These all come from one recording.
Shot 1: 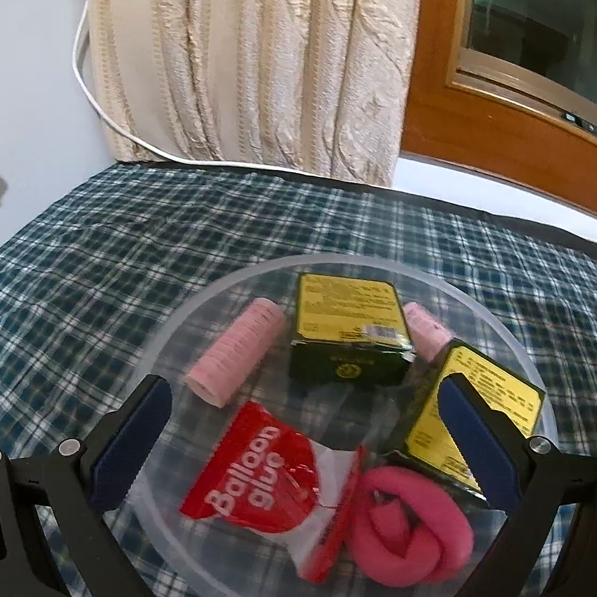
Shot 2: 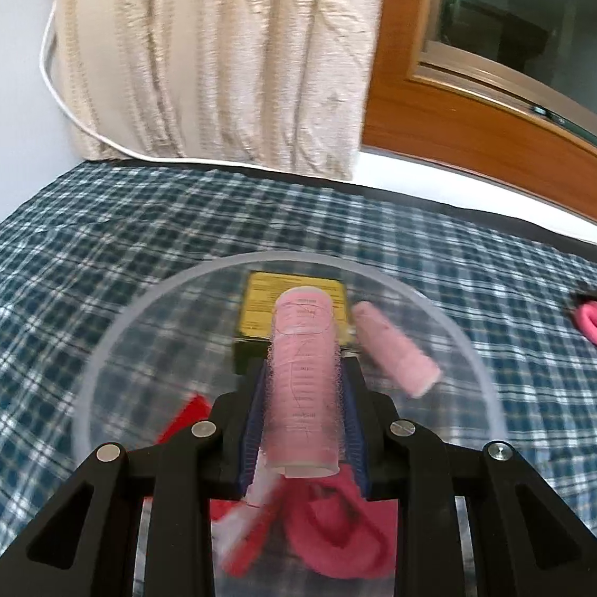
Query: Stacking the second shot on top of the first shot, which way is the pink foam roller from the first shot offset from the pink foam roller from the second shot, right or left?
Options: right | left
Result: left
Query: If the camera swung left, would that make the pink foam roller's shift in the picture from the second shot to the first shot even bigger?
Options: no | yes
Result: no
